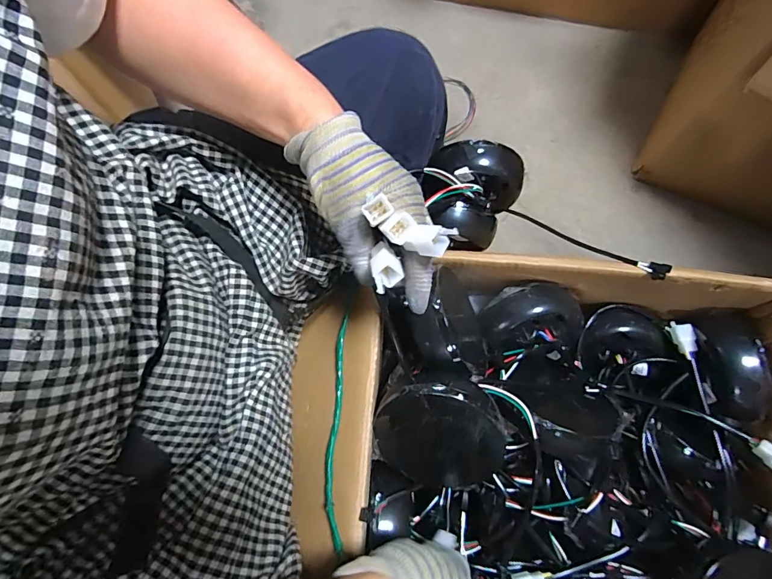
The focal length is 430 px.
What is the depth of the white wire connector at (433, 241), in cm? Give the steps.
Endpoints: (406, 235), (449, 245)
True size ≈ 2.9 cm
Size in pixels = √((449 - 406)² + (245 - 235)²) = 44 px
Depth = focal length · true size / size in pixels = 430 · 2.9 / 44 = 28.3 cm
